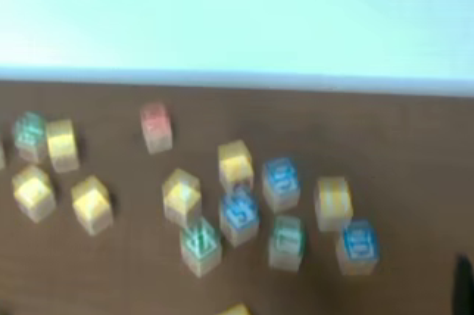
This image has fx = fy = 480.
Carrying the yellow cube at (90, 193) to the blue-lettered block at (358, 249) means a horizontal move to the right in the frame.
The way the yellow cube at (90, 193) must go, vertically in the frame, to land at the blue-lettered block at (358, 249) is down.
